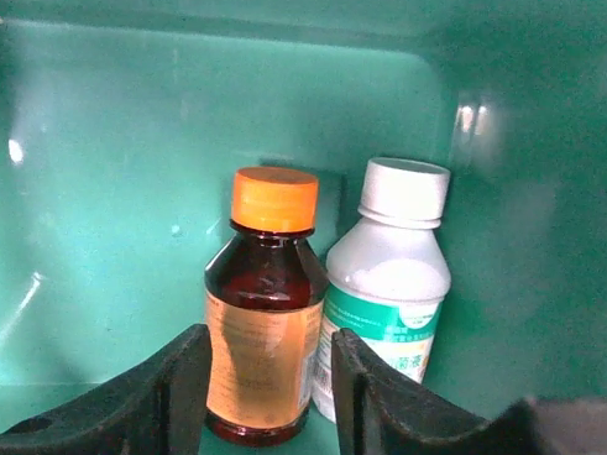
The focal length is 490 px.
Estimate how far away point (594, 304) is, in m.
0.12
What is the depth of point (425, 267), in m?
0.17
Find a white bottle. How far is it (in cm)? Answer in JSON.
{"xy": [392, 291], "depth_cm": 16.5}
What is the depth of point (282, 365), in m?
0.17
